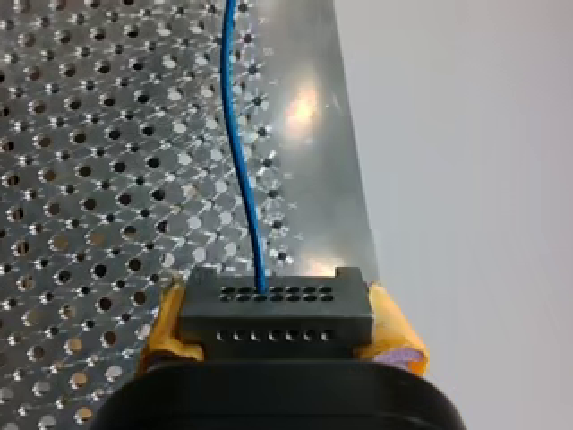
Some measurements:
Check which of point (547, 409) and point (61, 276) is farther from the camera.
Answer: Point (547, 409).
what is distance of the perforated table seen at (20, 178) to the camera
Give it in mm. No need to be exact.
Answer: 307 mm.
What's the range from the camera to point (394, 79)? Give it in mm. No need to be exact.
Answer: 376 mm.
Tell me how far into the scene point (527, 176) sits, measured from the camera. Give it in mm. No need to be exact.
Answer: 398 mm.
Give the depth of point (513, 104) relative to the camera. Give it in mm. No need to be exact.
Answer: 397 mm.
Give me the depth of point (462, 163). Give it in mm. No need to be exact.
Answer: 388 mm.
Along the viewing direction, how far away is point (461, 314)? Give it in mm. No need to be exact.
Answer: 384 mm.
For the log: distance between point (513, 104) and the perforated table seen at (20, 178)? Give it in mm. No need to be exact.
Answer: 333 mm.
